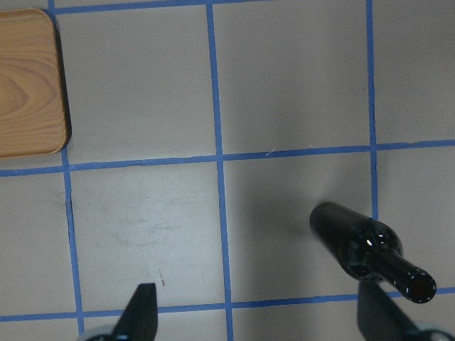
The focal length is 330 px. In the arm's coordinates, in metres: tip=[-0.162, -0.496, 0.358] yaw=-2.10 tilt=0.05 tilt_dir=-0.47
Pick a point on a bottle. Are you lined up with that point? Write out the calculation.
Bottle: pixel (367, 249)
Where the gripper would land: (238, 195)
Offset right in the picture ≈ 0.132 m
Offset up in the picture ≈ -0.035 m
Picture right, in the arm's axes = (cos(yaw), sin(yaw)) = (cos(-2.10), sin(-2.10)) = (-0.505, -0.863)
Picture up, in the arm's axes = (-sin(yaw), cos(yaw)) = (0.863, -0.505)
Move = offset right × picture right + offset up × picture up = 0.132 × (-0.505, -0.863) + (-0.035) × (0.863, -0.505) = (-0.097, -0.096) m
Goal = tip + move = (-0.162, -0.496) + (-0.097, -0.096) = (-0.259, -0.592) m
Length of the move = √((-0.097)² + (-0.096)²) = 0.136 m
Lined up (within 0.02 m)? 0.136 ≥ 0.02, so no
